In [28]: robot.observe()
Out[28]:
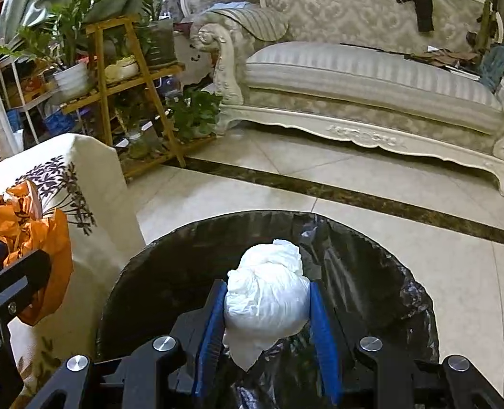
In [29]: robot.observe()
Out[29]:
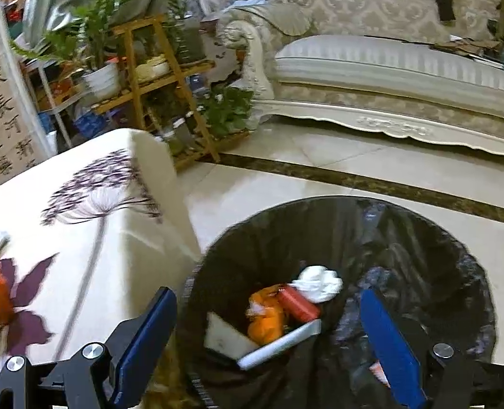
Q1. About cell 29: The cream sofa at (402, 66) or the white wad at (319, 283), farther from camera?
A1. the cream sofa

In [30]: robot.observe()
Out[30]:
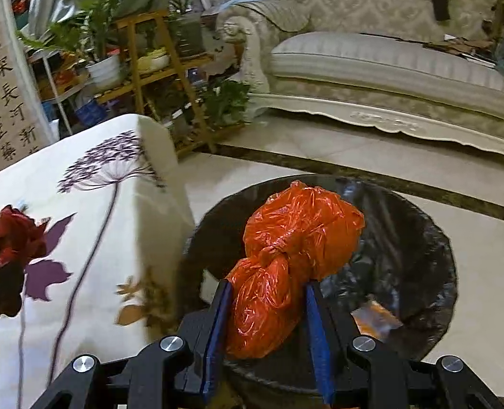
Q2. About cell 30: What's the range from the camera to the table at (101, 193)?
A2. 10.5 in

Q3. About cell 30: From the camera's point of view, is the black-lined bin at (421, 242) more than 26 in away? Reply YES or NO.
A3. NO

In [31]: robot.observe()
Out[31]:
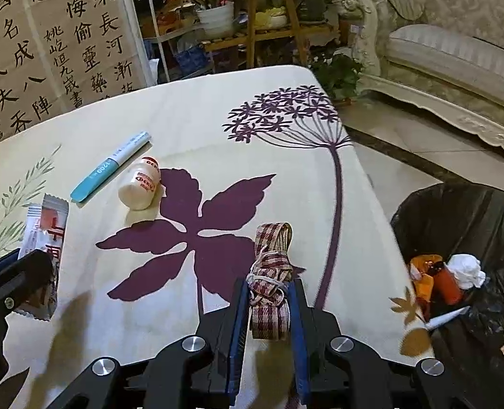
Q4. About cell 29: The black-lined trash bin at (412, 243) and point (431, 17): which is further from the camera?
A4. point (431, 17)

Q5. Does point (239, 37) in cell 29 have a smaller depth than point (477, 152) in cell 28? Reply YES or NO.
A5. NO

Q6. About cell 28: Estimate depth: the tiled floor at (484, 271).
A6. 31.7 in

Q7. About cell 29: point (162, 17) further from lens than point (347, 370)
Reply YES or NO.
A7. YES

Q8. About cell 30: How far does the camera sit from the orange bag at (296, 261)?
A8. 4.4 in

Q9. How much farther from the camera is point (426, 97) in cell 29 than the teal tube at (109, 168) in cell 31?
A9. 33.4 in

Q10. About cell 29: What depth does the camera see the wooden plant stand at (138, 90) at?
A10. 42.2 in

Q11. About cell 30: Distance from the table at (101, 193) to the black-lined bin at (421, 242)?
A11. 13.3 in

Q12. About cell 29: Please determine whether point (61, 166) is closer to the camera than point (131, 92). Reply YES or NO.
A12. YES

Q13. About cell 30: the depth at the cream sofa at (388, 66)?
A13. 44.3 in

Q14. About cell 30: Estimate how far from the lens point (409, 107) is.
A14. 48.0 in

